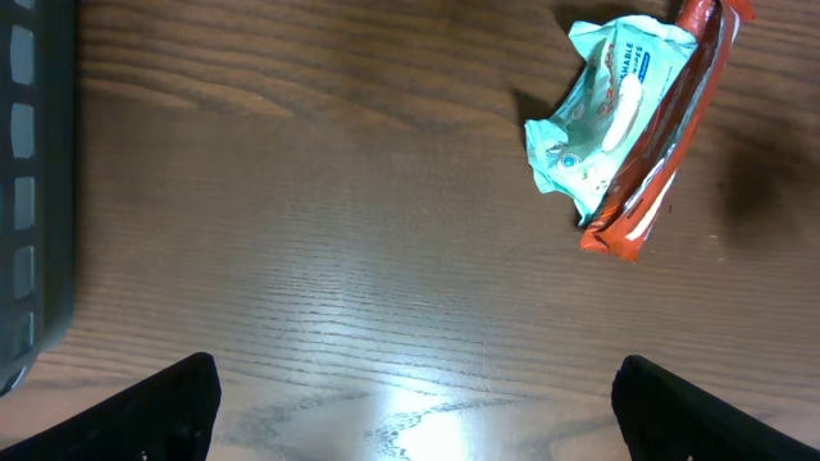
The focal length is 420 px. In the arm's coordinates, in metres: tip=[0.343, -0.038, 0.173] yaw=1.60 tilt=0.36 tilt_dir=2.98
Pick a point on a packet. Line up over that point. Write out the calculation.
Packet: pixel (636, 50)
Going straight down, the gripper lands at: (392, 253)
Error right in the image ≈ 0.133 m
Error up in the image ≈ 0.120 m
Image right, in the arm's axes = (cos(yaw), sin(yaw)) = (cos(1.60), sin(1.60)) = (-0.029, 1.000)
Image up, in the arm's axes = (-sin(yaw), cos(yaw)) = (-1.000, -0.029)
Move = error right × image right + error up × image up = 0.133 × (-0.029, 1.000) + 0.120 × (-1.000, -0.029) = (-0.124, 0.130) m
New position = tip + move = (0.343, -0.038) + (-0.124, 0.130) = (0.219, 0.092) m
Distance to move = √((-0.124)² + 0.130²) = 0.180 m
Lined up to begin with (within 0.02 m)? 0.180 ≥ 0.02, so no
